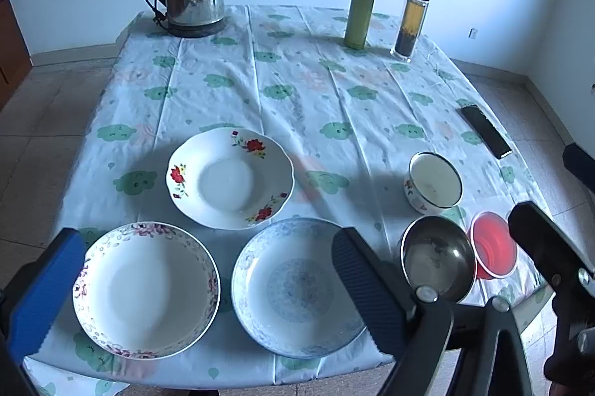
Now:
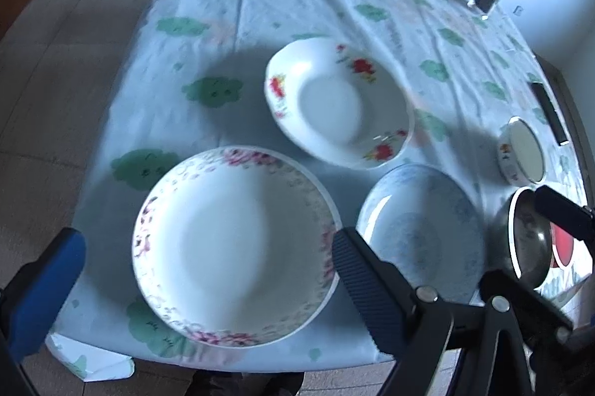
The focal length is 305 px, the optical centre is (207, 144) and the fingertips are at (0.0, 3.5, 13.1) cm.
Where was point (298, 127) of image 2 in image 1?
[193, 203]
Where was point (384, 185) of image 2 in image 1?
[263, 239]
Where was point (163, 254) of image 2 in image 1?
[95, 297]
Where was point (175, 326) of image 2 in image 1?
[101, 344]
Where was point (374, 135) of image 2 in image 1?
[264, 200]
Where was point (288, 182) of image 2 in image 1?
[182, 244]
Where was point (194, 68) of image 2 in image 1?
[122, 165]
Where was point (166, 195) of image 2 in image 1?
[97, 257]
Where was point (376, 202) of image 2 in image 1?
[256, 254]
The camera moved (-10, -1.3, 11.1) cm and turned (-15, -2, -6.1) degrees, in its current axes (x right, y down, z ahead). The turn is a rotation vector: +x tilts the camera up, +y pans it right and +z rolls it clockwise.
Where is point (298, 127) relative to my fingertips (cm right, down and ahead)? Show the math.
In image 1: (193, 203)
Lens distortion: small
With the camera's turn undone = (193, 203) rotated by (15, 2, 6.1) degrees = (202, 121)
Disparity in x = 202 - 298 = -96 px
Pixels from centre = 202 - 207 = -5 px
Depth = (focal length * move right - pixels from centre * move ahead) / disparity = (305 * (-10) - (-5) * 11.1) / (-96) = (-3050 - (-55.5)) / (-96) = -2994.5 / (-96) = 31.2 cm
Right of the camera: about 9.6 cm
Down from the camera: about -1.8 cm
From the fingertips = (right, down, depth) - fingertips = (9.6, -1.8, 31.2) - (0.0, 3.5, 13.1) = (9.6, -5.3, 18.1) cm
If I closed now, would that point be between the fingertips? no
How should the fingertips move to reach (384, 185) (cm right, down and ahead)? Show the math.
In image 1: (263, 239)
Lens distortion: too large to triangulate
Depth by eye: about 25.9 cm
Right of the camera: about 17.3 cm
Down from the camera: about 4.0 cm
From the fingertips = (right, down, depth) - fingertips = (17.3, 4.0, 25.9) - (0.0, 3.5, 13.1) = (17.3, 0.5, 12.8) cm
If I closed now, would that point be between the fingertips? no
